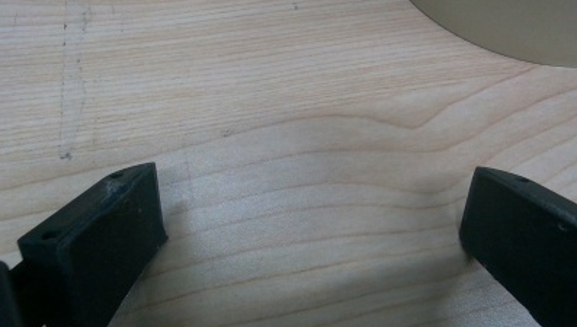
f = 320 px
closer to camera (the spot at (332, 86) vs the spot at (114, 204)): The spot at (114, 204).
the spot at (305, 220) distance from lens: 99 millimeters.
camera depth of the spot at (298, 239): 97 millimeters.
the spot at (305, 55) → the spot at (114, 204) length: 93 millimeters.
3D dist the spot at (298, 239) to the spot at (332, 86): 60 millimeters.
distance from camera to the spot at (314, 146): 111 millimeters.
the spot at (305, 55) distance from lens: 129 millimeters.
